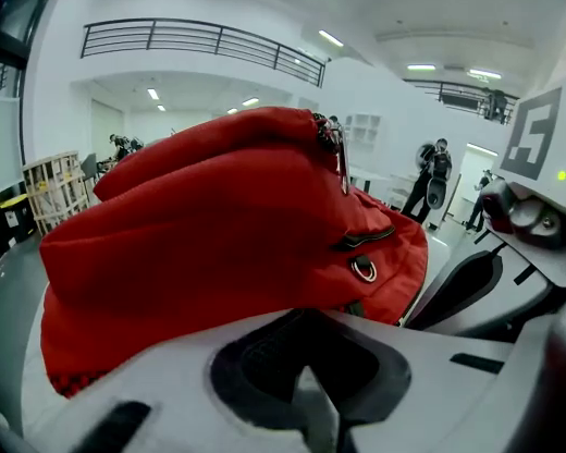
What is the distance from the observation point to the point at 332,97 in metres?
3.541

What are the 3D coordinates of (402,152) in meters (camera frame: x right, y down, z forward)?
(2.294, -1.470, 2.573)

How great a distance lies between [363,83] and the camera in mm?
2786

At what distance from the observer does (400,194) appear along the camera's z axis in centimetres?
249.8

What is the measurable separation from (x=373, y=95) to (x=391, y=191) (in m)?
2.225

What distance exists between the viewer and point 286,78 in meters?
3.392

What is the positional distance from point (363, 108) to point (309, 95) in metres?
1.700

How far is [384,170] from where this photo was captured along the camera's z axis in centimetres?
290.9

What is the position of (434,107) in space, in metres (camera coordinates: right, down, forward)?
(2.675, -2.220, 1.850)

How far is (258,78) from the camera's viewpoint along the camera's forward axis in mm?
3147

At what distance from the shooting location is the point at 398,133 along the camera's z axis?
252.2 centimetres

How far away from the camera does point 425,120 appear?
2068 millimetres

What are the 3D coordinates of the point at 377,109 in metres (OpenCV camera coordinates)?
(1.936, -2.531, 2.729)

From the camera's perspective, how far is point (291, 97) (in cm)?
378.1
